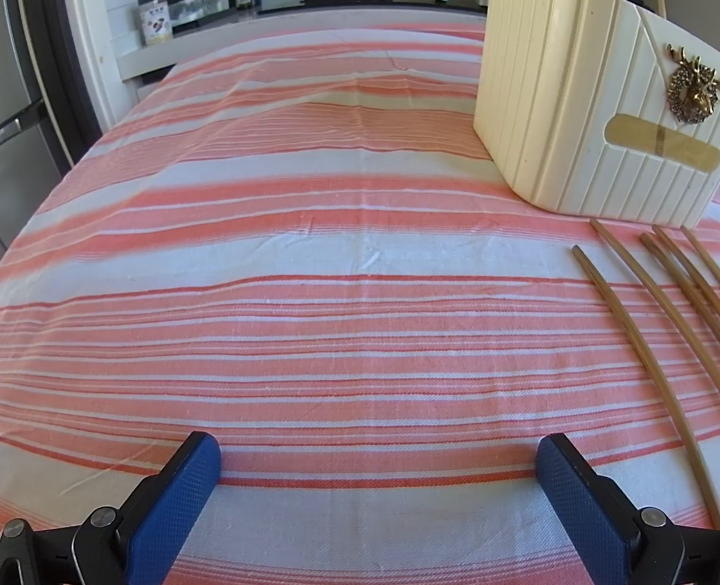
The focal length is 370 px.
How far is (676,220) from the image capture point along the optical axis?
173 millimetres

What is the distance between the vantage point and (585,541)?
0.203 feet

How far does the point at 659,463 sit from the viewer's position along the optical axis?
91 millimetres

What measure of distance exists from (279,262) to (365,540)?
113 millimetres

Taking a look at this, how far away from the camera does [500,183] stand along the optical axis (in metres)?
0.198

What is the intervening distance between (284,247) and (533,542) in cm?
14.9

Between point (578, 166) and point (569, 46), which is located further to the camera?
point (578, 166)

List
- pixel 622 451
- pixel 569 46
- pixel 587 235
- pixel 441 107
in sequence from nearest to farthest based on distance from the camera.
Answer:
pixel 622 451 < pixel 569 46 < pixel 587 235 < pixel 441 107

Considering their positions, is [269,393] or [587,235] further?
[587,235]

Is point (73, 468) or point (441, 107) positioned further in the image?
point (441, 107)

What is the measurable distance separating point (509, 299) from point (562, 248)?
49mm

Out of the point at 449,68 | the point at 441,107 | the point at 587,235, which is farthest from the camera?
the point at 449,68

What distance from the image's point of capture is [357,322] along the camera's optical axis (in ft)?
0.446

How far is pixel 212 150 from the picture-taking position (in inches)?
9.21

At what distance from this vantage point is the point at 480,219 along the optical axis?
174mm

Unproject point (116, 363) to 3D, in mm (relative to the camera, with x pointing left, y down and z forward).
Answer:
(100, 26, 128)

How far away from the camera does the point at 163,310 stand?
14.4 cm

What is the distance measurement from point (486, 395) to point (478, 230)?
0.084 metres

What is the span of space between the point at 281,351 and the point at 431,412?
56 millimetres

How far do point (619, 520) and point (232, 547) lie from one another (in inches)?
4.01

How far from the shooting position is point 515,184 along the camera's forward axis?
0.190 meters

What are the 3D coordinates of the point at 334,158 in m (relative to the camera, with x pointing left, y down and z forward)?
(0.015, -0.081, 0.215)

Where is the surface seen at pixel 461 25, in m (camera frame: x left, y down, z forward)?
(-0.146, -0.413, 0.448)
